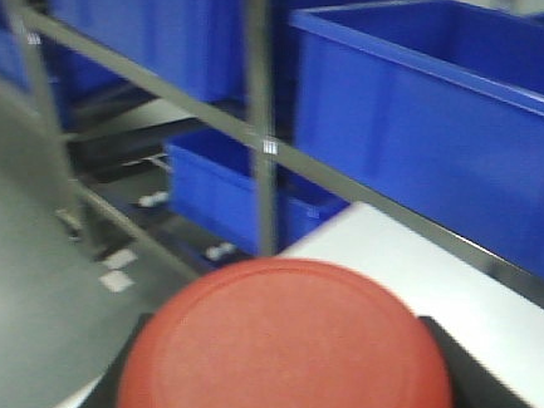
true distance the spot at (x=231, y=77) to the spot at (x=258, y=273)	0.829 m
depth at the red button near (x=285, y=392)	0.081 m
